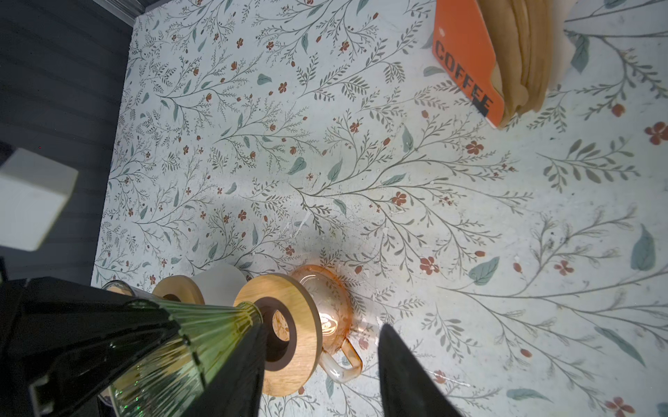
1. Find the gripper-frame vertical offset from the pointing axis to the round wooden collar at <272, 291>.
82mm down
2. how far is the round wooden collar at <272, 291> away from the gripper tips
139mm
